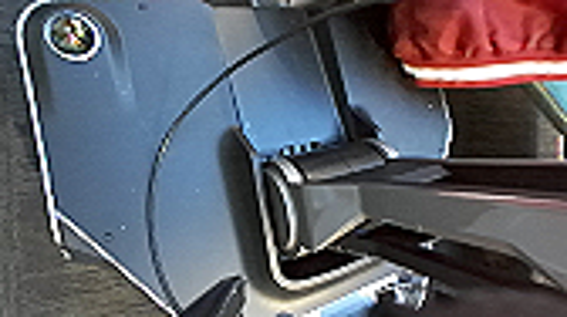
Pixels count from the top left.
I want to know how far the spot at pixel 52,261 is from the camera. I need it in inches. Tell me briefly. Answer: Depth: 22.5 inches.
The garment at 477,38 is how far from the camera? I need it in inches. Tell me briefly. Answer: About 16.0 inches.
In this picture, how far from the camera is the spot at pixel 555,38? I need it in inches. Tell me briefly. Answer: I'd say 15.8 inches.
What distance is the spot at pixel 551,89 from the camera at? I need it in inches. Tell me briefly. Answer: It's about 20.0 inches away.
